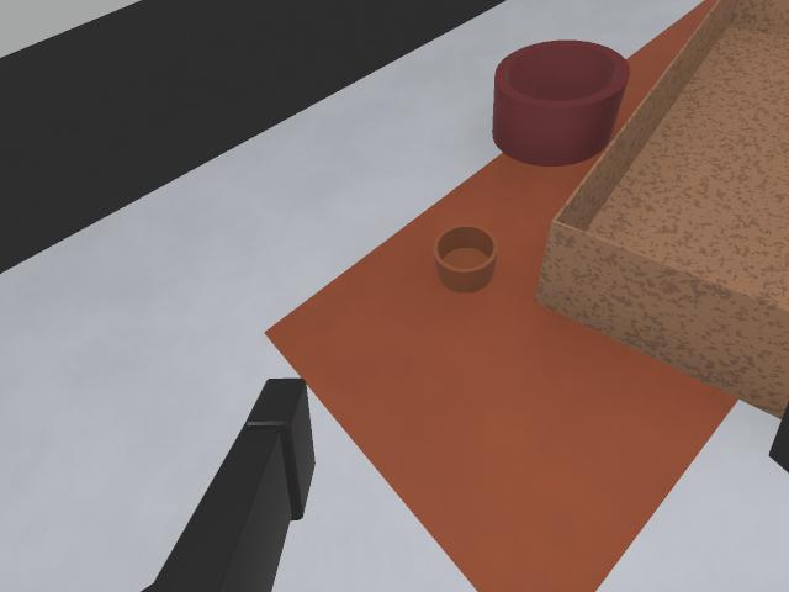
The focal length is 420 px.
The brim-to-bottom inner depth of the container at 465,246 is 2 centimeters.
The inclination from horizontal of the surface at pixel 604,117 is 89°.
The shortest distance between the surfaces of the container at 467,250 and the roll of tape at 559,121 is 9 centimeters.
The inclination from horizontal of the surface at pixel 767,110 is 0°.
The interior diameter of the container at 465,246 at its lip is 3 centimeters.
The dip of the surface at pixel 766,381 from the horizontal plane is 90°.
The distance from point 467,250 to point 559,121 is 11 centimeters.
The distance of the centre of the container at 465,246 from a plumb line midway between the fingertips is 14 centimeters.
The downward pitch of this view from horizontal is 54°.
